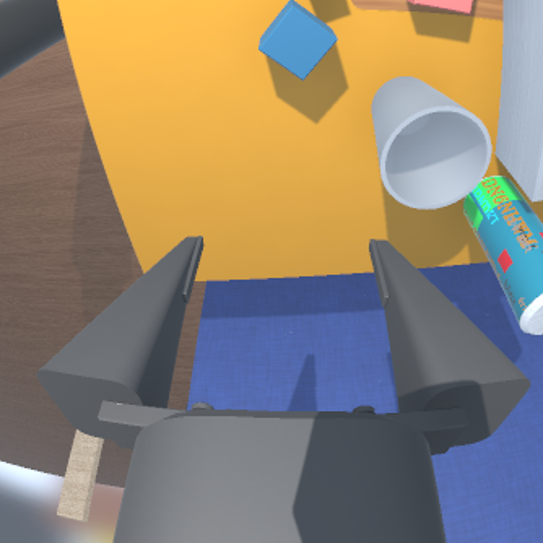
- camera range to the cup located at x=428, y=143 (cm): 26
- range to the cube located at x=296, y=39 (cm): 20
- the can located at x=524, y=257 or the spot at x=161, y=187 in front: can located at x=524, y=257
